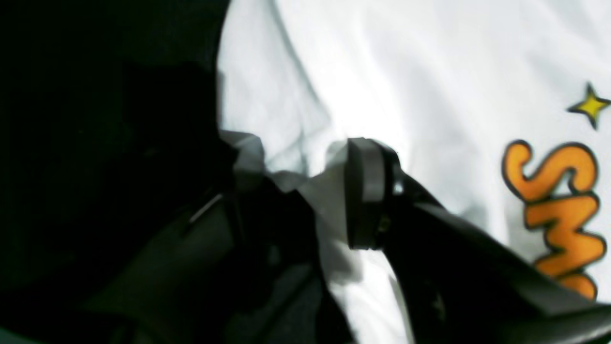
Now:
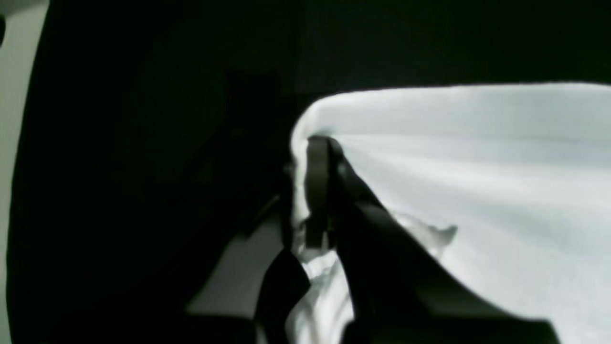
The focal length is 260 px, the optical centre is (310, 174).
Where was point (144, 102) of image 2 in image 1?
out of view
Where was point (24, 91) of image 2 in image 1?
out of view
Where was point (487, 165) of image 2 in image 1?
out of view
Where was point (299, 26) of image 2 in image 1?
out of view
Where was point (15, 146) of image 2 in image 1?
out of view
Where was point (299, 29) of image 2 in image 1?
out of view
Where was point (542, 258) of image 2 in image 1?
out of view
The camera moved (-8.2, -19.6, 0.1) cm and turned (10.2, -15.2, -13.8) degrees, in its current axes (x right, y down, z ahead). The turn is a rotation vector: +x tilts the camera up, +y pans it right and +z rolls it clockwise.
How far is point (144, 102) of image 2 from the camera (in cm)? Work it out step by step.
Match in image 1: out of view, so can't triangulate
Depth ~ 20.2 cm
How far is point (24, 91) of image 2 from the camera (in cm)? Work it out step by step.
Match in image 1: out of view, so can't triangulate
Depth ~ 21.6 cm
